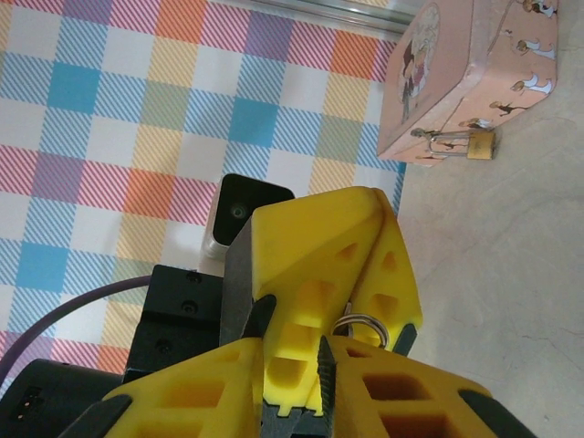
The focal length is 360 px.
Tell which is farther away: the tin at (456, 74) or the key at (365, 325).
The tin
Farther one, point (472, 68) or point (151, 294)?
Point (472, 68)
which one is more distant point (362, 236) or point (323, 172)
Point (323, 172)
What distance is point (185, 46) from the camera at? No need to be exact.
About 70 cm
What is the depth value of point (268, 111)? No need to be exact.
About 71 cm
